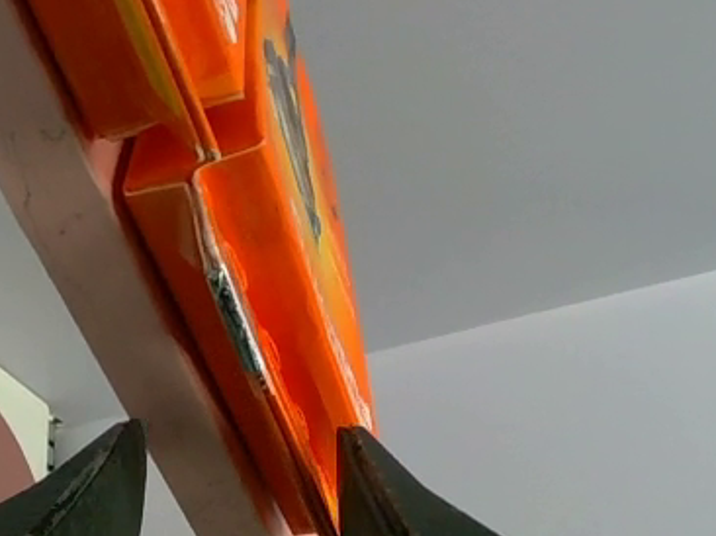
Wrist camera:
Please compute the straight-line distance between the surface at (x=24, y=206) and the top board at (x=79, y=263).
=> 1.3 centimetres.
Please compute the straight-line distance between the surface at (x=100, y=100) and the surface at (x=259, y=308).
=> 4.5 centimetres.
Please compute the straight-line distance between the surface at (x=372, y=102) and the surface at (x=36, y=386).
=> 47.8 centimetres.
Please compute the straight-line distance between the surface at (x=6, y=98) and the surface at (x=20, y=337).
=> 66.3 centimetres.
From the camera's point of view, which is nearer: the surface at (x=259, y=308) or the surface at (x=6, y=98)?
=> The surface at (x=6, y=98).
